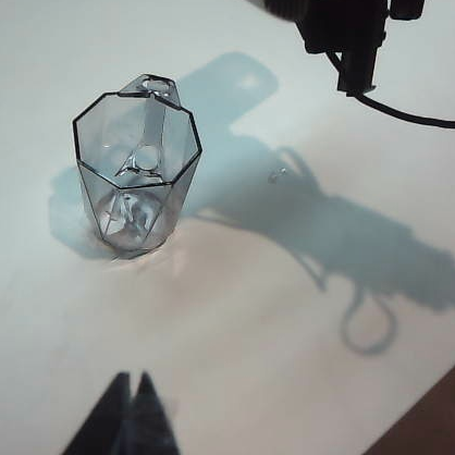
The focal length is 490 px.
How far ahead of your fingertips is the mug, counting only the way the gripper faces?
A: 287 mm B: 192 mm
A
